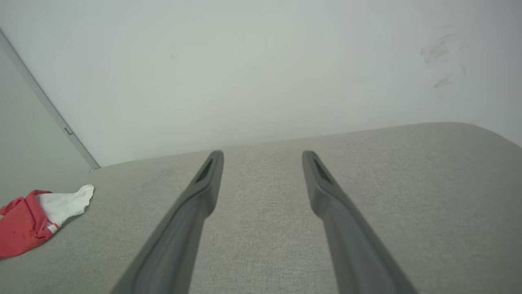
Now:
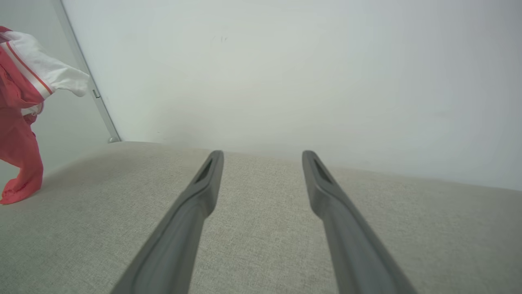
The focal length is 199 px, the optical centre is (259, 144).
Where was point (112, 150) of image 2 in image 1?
[97, 174]
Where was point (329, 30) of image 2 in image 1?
[258, 33]
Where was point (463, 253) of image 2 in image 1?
[370, 173]
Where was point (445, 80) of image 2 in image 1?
[356, 54]
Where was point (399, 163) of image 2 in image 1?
[343, 128]
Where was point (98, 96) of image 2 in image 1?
[71, 133]
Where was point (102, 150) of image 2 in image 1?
[87, 177]
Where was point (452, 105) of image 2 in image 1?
[368, 72]
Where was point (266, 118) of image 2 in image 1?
[228, 116]
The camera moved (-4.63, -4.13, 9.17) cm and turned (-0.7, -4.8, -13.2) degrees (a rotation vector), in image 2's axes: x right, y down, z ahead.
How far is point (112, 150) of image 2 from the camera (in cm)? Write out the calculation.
In image 1: (97, 174)
Lens distortion: too large to triangulate
Depth: about 54.5 cm
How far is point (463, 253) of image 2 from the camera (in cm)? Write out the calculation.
In image 1: (370, 173)
Lens distortion: too large to triangulate
Depth: about 21.6 cm
